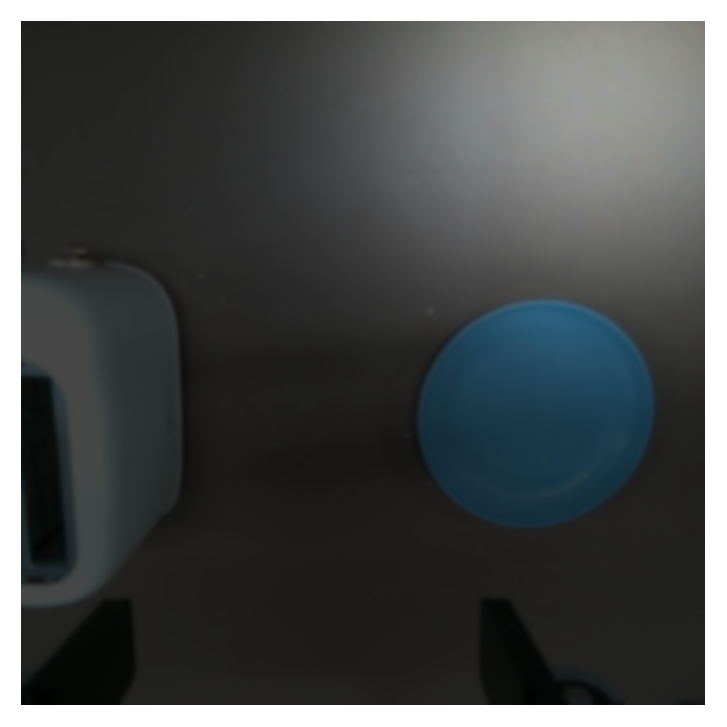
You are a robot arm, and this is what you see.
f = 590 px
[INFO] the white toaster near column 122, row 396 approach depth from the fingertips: 22.7 centimetres
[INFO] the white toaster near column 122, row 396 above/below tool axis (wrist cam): up by 3.7 centimetres
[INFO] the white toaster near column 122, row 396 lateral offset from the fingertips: left by 13.8 centimetres
